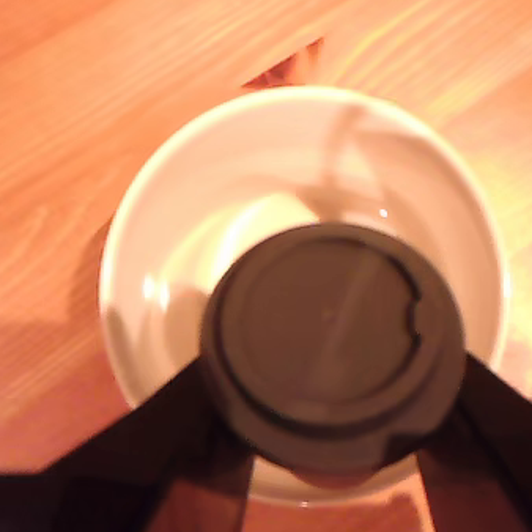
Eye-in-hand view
what depth is the coffee cup at
A rough figure will do. Reply in plain English.
=> Its depth is about 0.09 m.
would the coffee cup be more than 0.01 m across
(yes/no)
=> Yes
Ignore everything else; how wide is the dark brown capsule? A rough figure will do. Reply in plain English.
=> About 0.03 m across.
